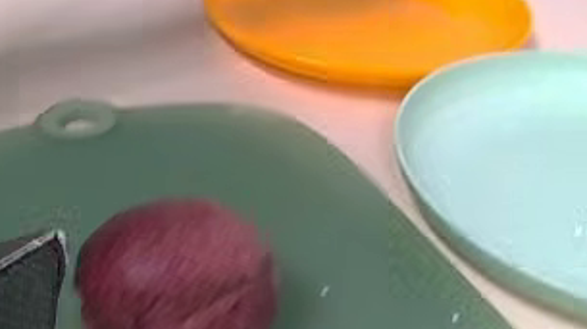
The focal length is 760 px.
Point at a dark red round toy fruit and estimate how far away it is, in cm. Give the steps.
Location: (178, 283)
Edge pixels: (79, 290), (276, 290)
Apparent span = 276 - 79 = 197 px
True span ≈ 5.9 cm
Distance from the camera = focal length · true span / apparent span = 760 · 5.9 / 197 = 22.8 cm
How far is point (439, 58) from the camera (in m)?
0.422
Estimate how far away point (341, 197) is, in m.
0.321
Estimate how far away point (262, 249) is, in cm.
23.2
